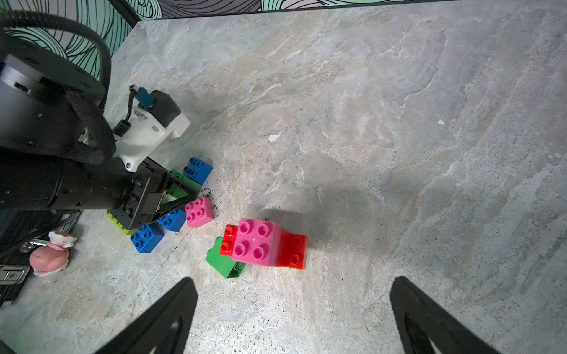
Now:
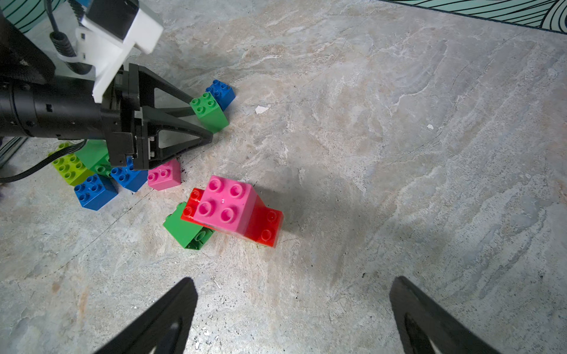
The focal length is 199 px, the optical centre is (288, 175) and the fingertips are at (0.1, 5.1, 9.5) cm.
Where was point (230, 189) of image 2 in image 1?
[258, 229]
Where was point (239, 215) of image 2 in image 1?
[269, 251]
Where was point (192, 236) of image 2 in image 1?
[231, 266]
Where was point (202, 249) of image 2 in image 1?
[241, 276]
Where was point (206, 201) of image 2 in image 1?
[240, 243]
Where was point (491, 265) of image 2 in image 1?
[529, 257]
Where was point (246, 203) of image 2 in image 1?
[273, 239]
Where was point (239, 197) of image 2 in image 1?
[266, 235]
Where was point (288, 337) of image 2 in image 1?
[330, 350]
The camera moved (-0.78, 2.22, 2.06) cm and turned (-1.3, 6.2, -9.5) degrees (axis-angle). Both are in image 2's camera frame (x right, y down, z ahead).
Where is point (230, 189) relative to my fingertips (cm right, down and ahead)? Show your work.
In image 1: (258, 229)
Lens distortion: small, but non-square pixels can throw off triangulation
Depth ≈ 13.6 cm
Right of the camera = (x - centre x) · depth / focal length = (230 - 288) · 13.6 / 199 = -4.0 cm
Down from the camera = (y - centre y) · depth / focal length = (189 - 175) · 13.6 / 199 = 1.0 cm
Offset = (right, down, depth) - fingertips = (-4.0, 1.0, 13.6) - (0.1, 5.1, 9.5) = (-4.1, -4.1, 4.1) cm
Between the fingers? no
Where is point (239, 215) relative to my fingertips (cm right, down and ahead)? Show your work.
In image 1: (269, 251)
Lens distortion: small, but non-square pixels can throw off triangulation
Depth ≈ 13.4 cm
Right of the camera ≈ -3.3 cm
Down from the camera ≈ 2.5 cm
Offset = (right, down, depth) - fingertips = (-3.3, 2.5, 13.4) - (0.1, 5.1, 9.5) = (-3.4, -2.6, 3.9) cm
Between the fingers? no
